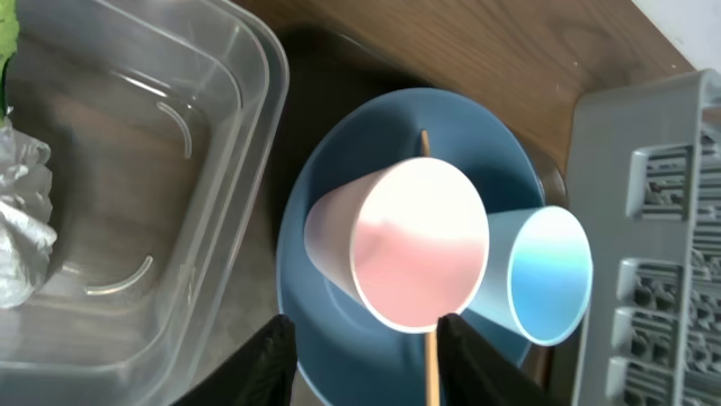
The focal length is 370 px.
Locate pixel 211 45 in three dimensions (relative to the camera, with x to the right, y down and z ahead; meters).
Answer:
(-0.055, -0.057, 0.132)

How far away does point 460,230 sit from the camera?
0.184 metres

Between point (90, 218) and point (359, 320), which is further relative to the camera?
point (359, 320)

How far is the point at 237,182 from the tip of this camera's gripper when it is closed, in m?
0.068

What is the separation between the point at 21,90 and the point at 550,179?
0.364 meters

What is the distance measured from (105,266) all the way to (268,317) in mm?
87

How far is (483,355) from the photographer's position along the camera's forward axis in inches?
2.72

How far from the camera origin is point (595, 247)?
32.2 centimetres

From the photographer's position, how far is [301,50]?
0.740 feet

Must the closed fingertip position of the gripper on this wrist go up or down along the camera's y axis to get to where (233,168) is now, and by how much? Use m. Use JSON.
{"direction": "up", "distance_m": 0.047}

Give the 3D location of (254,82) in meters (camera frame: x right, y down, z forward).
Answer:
(-0.039, -0.043, 0.131)

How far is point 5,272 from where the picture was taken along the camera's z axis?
12.8cm

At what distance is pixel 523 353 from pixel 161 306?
0.227m

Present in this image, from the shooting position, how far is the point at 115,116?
177 millimetres

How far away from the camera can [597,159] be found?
1.111 feet

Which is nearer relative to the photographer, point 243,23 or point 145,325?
point 243,23

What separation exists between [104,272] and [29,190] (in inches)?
2.15

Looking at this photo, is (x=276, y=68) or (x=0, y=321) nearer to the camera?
(x=276, y=68)

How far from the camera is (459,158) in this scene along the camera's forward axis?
10.52 inches

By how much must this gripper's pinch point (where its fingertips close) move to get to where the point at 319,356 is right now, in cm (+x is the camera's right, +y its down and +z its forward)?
(-2.3, 5.1, 10.6)

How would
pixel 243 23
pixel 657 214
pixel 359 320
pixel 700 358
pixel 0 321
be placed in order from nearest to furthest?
pixel 243 23 → pixel 0 321 → pixel 359 320 → pixel 657 214 → pixel 700 358

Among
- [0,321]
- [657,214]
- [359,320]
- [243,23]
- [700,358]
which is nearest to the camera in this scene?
[243,23]

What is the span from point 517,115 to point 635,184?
11.4 cm

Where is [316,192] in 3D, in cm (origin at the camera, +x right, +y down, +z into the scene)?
(-2.6, -0.6, 20.1)

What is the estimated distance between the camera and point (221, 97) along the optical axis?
0.170m

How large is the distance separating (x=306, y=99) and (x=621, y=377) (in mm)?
321

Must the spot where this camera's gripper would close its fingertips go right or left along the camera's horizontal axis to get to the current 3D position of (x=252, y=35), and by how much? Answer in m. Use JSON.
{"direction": "left", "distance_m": 0.035}
